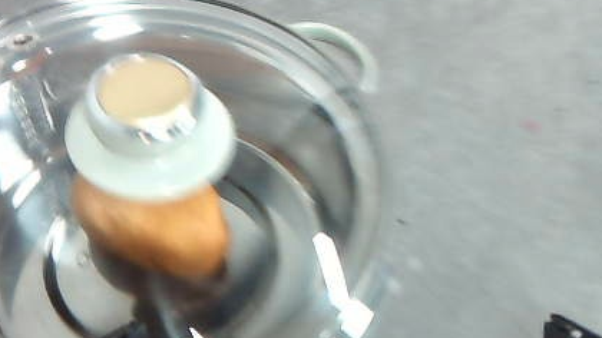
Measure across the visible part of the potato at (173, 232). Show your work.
True span ≈ 7.9 cm
Opposite edges: (83, 226), (229, 237)
Span in pixels = √((229 - 83)² + (237 - 226)²) = 146 px
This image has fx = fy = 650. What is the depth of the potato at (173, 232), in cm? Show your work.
Distance = focal length · true span / span in pixels = 650 · 7.9 / 146 = 35.2 cm
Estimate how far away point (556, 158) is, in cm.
54.2
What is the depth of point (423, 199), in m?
0.501
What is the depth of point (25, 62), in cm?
34.7
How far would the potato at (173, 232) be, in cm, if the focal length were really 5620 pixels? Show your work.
Distance = focal length · true span / span in pixels = 5620 · 7.9 / 146 = 304.1 cm
